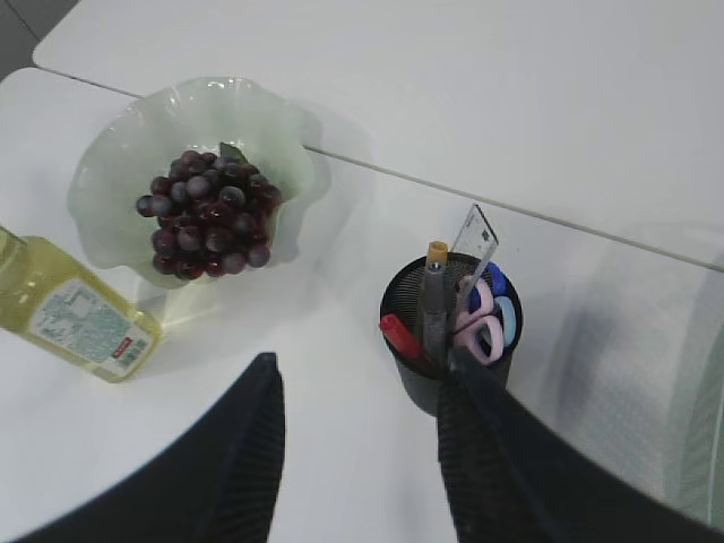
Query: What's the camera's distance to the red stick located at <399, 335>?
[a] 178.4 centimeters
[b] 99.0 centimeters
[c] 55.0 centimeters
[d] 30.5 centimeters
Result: [d] 30.5 centimeters
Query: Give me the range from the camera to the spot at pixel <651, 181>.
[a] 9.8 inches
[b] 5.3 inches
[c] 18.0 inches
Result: [c] 18.0 inches
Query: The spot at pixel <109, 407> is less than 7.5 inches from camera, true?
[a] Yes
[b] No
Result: [b] No
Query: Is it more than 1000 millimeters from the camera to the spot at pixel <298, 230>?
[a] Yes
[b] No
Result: [b] No
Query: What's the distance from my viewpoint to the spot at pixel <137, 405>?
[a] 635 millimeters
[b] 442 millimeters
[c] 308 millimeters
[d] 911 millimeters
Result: [b] 442 millimeters
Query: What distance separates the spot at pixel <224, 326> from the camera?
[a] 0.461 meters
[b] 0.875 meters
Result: [a] 0.461 meters
